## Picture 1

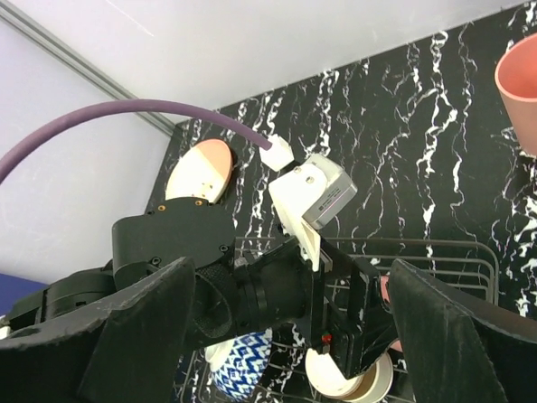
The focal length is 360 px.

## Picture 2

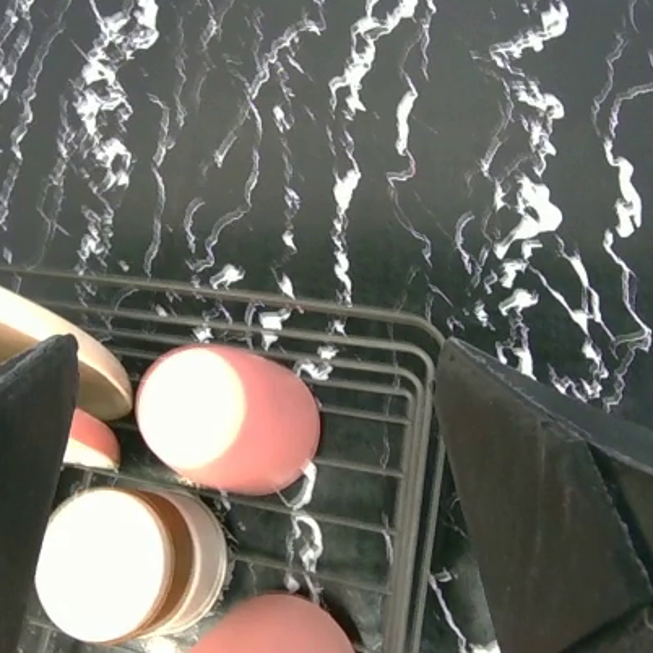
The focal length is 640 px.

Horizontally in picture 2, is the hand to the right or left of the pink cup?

right

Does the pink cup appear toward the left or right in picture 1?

right

